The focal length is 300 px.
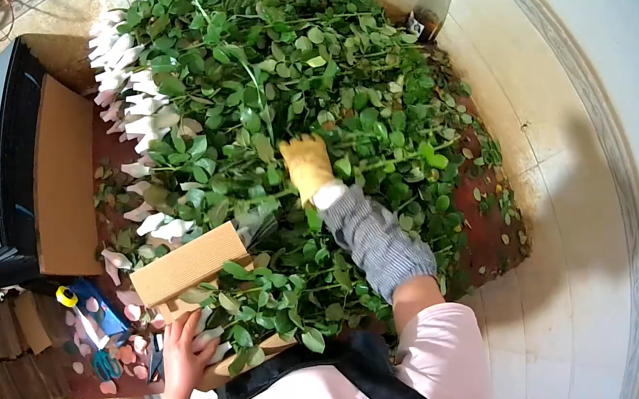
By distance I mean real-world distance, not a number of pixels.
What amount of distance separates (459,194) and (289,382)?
0.739 metres

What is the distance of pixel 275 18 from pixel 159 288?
637mm

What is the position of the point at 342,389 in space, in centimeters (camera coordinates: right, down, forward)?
(3.1, 18.0, 24.4)

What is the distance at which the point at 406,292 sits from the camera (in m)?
0.401

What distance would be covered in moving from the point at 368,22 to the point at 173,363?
89.2 cm

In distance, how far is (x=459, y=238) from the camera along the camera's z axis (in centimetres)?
78.2

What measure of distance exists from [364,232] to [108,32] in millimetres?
714

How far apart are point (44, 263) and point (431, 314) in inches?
26.71

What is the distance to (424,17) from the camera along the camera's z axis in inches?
35.62

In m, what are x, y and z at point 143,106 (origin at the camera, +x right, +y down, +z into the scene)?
(-0.349, -0.199, 0.507)

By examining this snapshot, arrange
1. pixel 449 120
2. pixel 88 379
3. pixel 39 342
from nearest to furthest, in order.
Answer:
pixel 39 342
pixel 88 379
pixel 449 120

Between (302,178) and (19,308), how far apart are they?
775 mm

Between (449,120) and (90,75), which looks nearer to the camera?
(90,75)

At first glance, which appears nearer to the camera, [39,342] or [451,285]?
[39,342]

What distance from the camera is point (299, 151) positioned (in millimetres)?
573

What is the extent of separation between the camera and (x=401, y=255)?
44.8 cm

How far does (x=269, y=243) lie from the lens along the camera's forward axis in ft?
1.916

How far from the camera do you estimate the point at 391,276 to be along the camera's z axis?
452mm

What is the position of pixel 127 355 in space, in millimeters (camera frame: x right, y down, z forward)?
(-451, 387, 538)

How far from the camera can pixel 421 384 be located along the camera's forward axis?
0.673 ft

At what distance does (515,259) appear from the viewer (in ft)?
2.794

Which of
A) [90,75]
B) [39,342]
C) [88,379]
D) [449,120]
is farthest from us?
[449,120]

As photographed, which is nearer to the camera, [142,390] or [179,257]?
[179,257]
